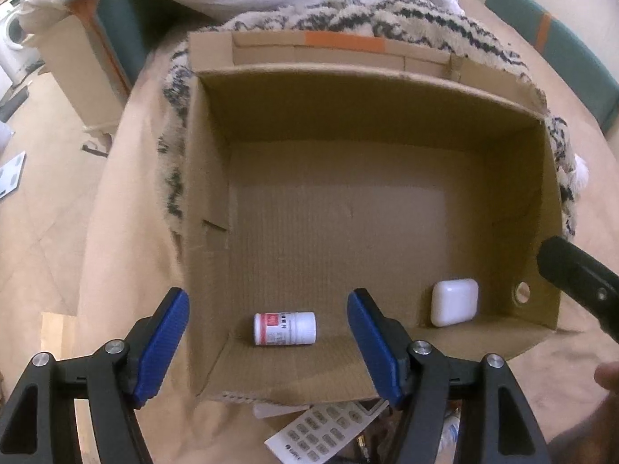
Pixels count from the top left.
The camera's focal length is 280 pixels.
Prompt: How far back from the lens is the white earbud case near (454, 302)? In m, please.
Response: 0.202 m.

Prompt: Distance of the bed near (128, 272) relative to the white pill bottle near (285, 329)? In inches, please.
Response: 6.4 in.

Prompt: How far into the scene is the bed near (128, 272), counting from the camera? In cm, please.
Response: 24.8 cm.

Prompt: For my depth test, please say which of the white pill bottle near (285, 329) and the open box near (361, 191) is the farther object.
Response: The open box.

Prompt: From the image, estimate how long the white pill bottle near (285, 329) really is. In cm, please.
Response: 4.8 cm.

